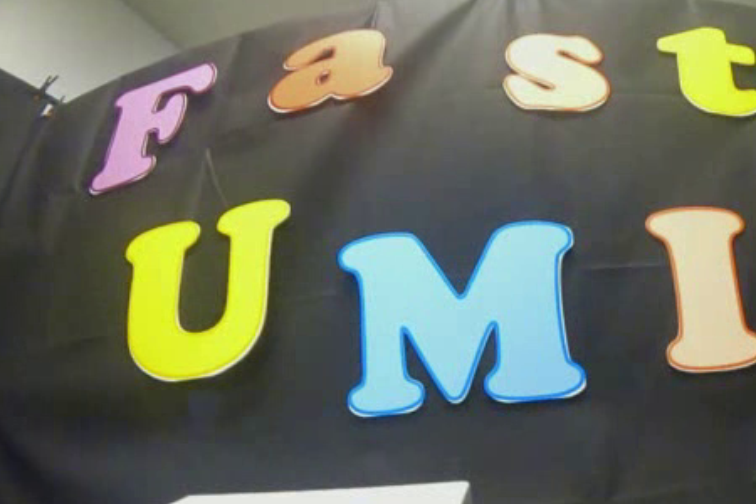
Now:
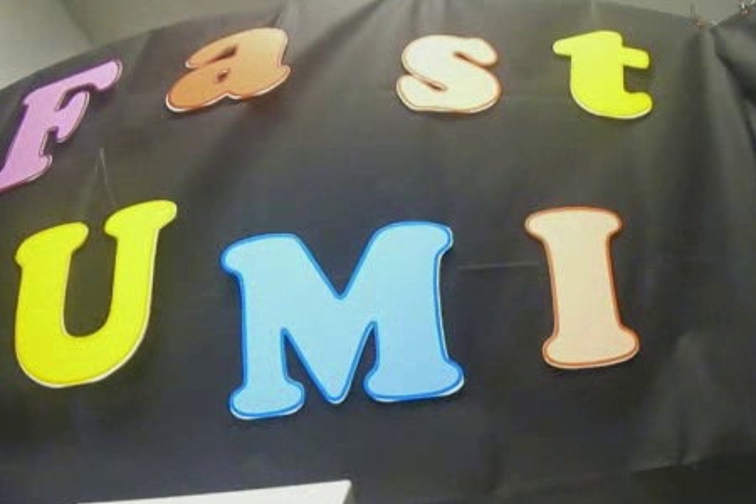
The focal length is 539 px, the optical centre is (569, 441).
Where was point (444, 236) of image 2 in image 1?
[564, 235]
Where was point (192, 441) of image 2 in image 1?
[308, 437]
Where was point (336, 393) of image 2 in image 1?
[456, 393]
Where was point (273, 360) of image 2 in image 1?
[392, 358]
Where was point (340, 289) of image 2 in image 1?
[459, 289]
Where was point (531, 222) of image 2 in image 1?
[652, 222]
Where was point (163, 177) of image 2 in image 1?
[274, 176]
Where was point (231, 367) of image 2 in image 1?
[349, 364]
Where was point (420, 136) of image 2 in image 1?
[533, 135]
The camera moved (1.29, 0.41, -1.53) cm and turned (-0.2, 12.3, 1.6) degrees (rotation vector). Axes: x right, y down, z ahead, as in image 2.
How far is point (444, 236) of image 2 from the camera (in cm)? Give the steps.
In image 1: (564, 235)
Lens distortion: too large to triangulate
Depth ≈ 76.8 cm
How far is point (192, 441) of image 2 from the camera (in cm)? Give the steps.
In image 1: (308, 437)
Lens distortion: too large to triangulate
Depth ≈ 64.4 cm
